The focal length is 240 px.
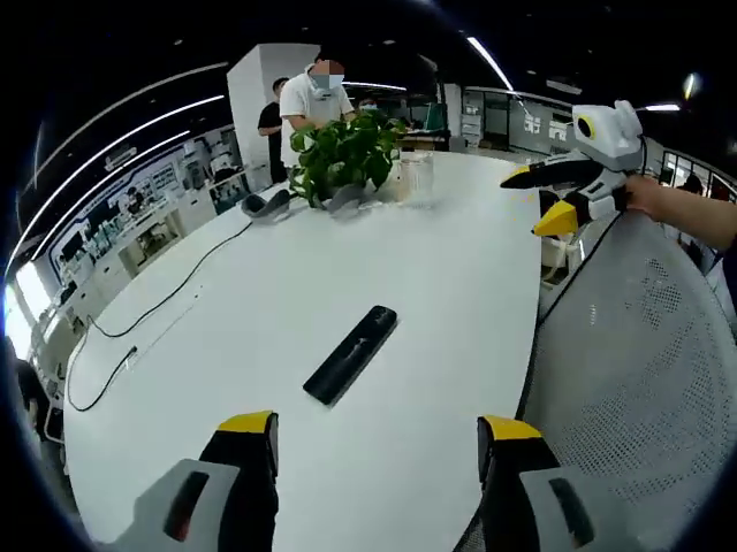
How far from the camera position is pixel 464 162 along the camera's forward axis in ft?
3.554

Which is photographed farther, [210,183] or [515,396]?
[210,183]

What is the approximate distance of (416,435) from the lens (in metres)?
0.211

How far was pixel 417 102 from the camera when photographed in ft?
12.803

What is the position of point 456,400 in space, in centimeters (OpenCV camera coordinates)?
(7.9, 10.8, 23.3)

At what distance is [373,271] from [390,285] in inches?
1.91

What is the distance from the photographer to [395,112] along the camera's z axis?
417.1cm

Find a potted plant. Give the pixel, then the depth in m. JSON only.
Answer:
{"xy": [346, 155], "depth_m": 0.569}

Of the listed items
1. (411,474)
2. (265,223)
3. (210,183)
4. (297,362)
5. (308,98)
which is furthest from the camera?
(210,183)

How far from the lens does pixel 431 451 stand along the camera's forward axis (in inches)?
7.73

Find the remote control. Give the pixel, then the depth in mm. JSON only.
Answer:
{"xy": [350, 354], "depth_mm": 278}

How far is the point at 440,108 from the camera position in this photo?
1347 mm

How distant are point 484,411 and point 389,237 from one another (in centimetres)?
38.3

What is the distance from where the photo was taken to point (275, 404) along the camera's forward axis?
243 mm

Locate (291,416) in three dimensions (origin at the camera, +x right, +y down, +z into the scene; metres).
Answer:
(-0.099, 0.131, 0.233)

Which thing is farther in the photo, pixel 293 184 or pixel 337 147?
pixel 293 184

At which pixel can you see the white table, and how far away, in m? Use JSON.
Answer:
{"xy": [461, 265], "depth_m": 0.407}

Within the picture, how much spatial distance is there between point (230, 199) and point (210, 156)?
2.994 meters

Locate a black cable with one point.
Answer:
(123, 359)

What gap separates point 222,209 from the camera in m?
2.155

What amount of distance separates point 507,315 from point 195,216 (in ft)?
8.852
